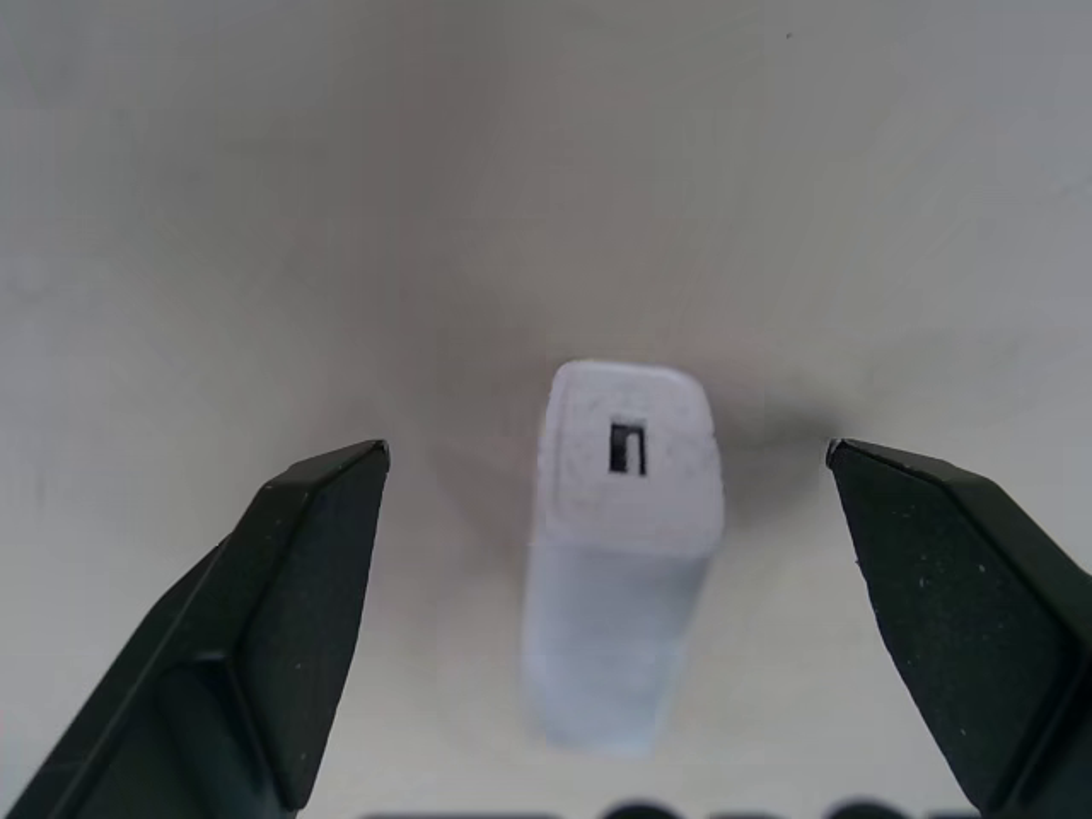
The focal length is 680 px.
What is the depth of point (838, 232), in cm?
8.9
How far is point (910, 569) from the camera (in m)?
0.08
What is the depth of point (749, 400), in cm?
10.6
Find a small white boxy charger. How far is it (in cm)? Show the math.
Pixel: (627, 533)
Opposite edges: (531, 550), (706, 565)
Apparent size = √((706 - 531)² + (565 - 550)²) = 176 px
Physical size ≈ 2.2 cm
Distance from the camera = focal length × physical size / apparent size = 680 × 2.2 / 176 = 8.5 cm
